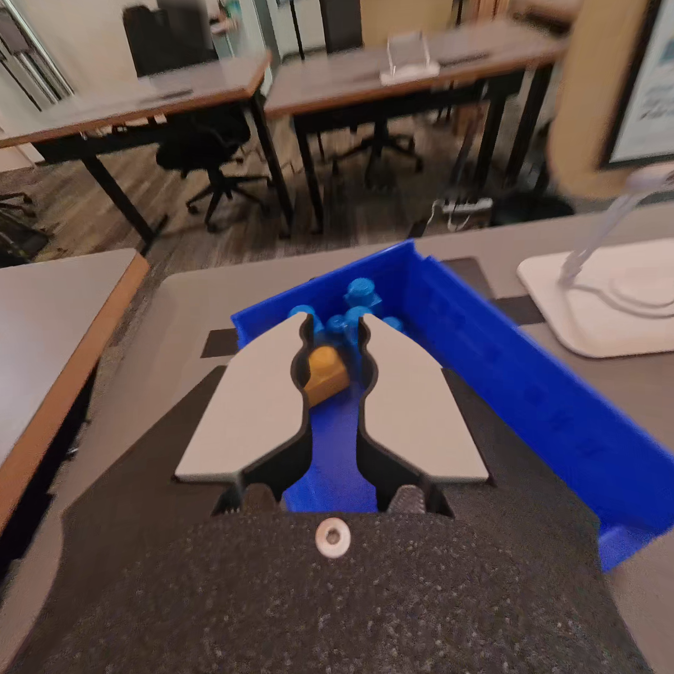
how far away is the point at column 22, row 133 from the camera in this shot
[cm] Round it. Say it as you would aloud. One hundred thirty centimetres.
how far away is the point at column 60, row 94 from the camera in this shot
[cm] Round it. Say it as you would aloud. Three hundred forty-five centimetres.
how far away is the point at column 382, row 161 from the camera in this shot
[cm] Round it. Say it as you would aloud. Two hundred twenty-four centimetres.
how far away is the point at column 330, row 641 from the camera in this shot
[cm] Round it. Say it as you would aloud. Four centimetres.
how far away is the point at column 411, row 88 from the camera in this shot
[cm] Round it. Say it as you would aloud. One hundred fifteen centimetres.
